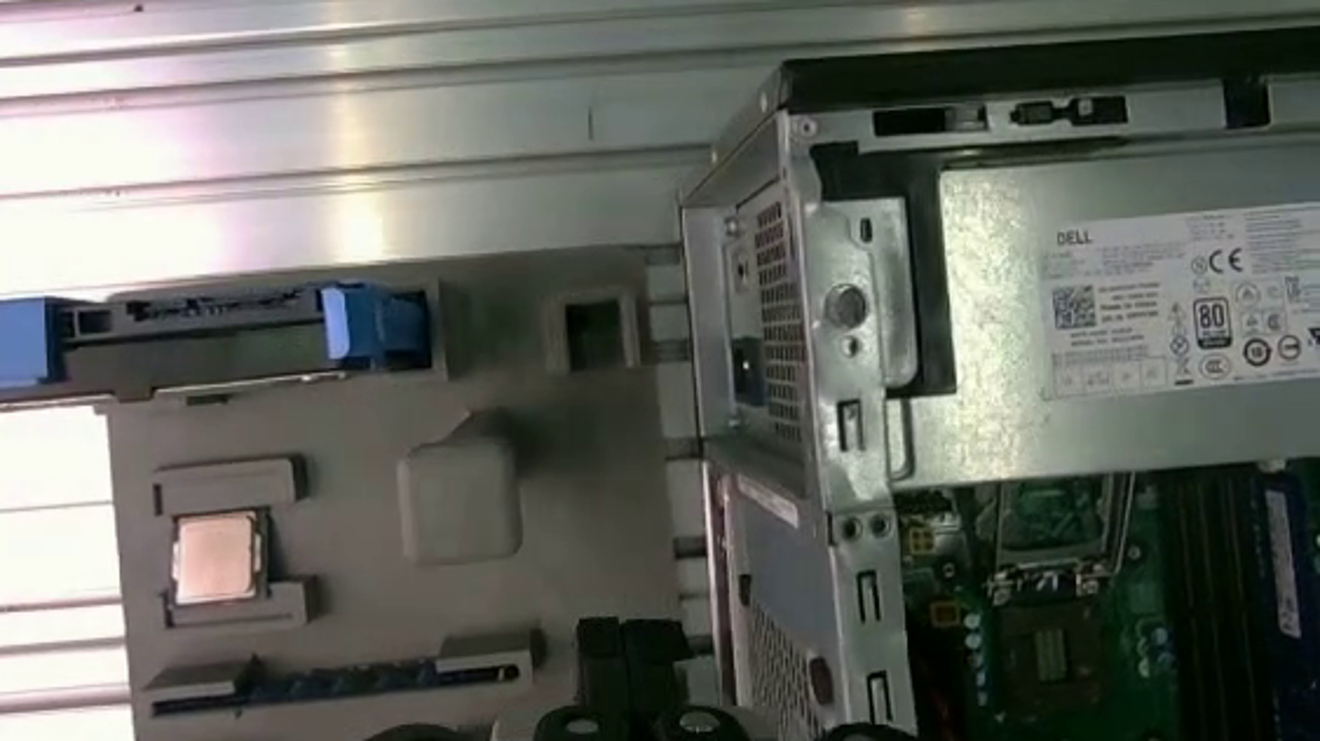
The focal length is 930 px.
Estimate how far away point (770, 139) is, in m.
0.244
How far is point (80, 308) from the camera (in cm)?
22.0
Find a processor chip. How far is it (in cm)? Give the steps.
Pixel: (219, 549)
Edge pixels: (173, 561), (262, 554)
Size in pixels = √((262 − 173)² + (561 − 554)²) = 89 px
Actual size ≈ 3.4 cm
Distance = focal length × actual size / size in pixels = 930 × 3.4 / 89 = 35.5 cm
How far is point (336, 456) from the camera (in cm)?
36.7
